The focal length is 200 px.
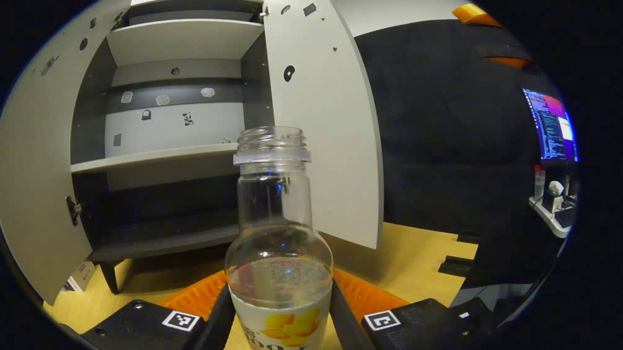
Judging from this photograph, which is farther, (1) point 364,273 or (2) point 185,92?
(2) point 185,92

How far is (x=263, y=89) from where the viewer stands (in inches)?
19.25

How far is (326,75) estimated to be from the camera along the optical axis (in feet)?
0.936

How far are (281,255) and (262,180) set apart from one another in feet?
0.144

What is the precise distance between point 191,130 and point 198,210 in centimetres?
29.9

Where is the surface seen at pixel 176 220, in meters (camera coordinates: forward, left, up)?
(0.446, 0.371, -0.143)

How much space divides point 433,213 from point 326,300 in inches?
41.02

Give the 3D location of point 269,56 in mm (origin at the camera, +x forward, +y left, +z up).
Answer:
(414, 92, 345)

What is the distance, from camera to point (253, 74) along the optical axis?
0.540 m

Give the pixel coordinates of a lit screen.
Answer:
(552,124)

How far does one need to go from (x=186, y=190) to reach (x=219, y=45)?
0.582 m

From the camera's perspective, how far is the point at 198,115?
1.802 feet

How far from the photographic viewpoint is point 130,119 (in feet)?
1.331

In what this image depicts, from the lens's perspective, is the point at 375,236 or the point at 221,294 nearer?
the point at 221,294

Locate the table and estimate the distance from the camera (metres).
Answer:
[413,261], 0.379 metres

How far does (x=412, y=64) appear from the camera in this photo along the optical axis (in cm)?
99.5

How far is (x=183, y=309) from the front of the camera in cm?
6.7

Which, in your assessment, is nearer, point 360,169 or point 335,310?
point 335,310

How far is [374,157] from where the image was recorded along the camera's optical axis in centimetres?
24.9

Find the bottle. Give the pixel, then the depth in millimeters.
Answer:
(279, 254), 91 millimeters

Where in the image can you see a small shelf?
(552,210)
